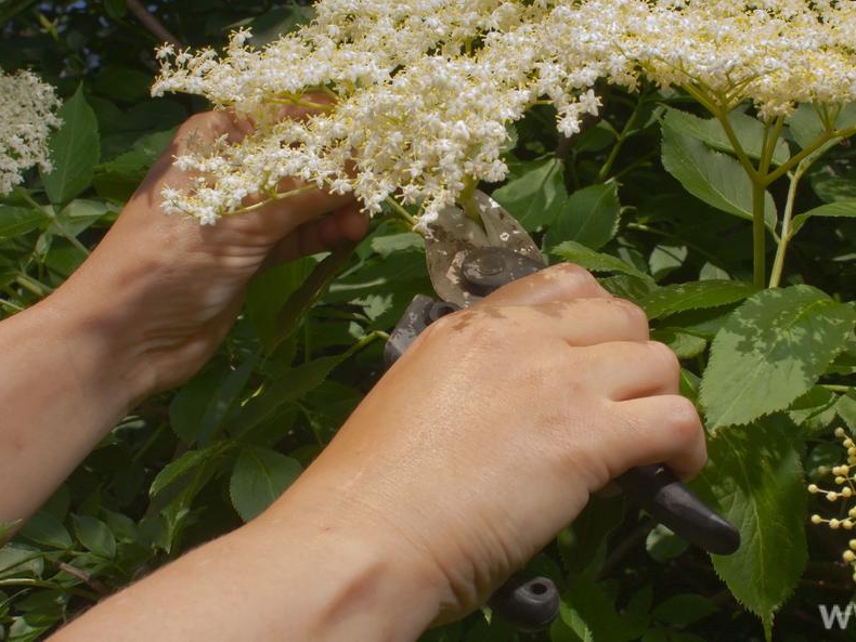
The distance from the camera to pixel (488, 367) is 0.62 metres.
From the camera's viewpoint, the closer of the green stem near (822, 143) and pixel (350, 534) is pixel (350, 534).
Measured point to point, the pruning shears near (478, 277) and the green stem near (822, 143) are 0.16 metres apart.
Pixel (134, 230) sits 0.77 metres from the camera.
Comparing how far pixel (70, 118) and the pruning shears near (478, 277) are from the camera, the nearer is the pruning shears near (478, 277).
